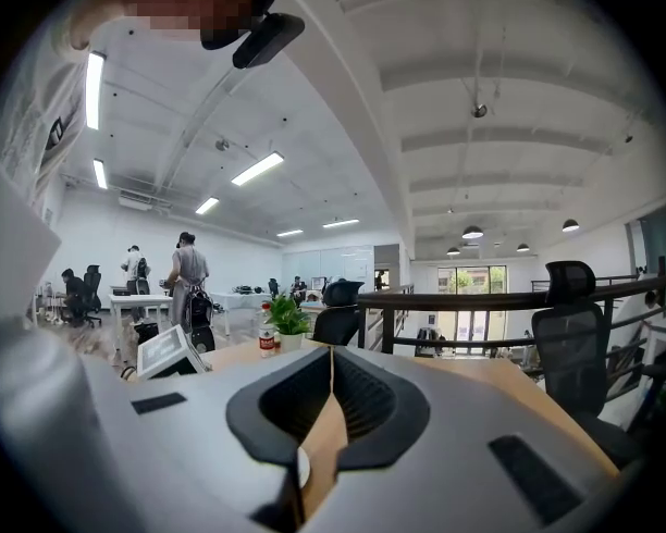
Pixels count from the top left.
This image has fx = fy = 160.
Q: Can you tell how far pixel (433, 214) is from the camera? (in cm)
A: 496.8
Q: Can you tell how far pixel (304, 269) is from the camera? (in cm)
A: 631.0
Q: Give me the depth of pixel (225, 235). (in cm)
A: 530.7
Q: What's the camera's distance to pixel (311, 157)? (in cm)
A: 311.0
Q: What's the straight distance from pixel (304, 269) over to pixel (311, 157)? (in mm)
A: 4079
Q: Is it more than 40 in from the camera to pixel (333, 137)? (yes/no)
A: yes
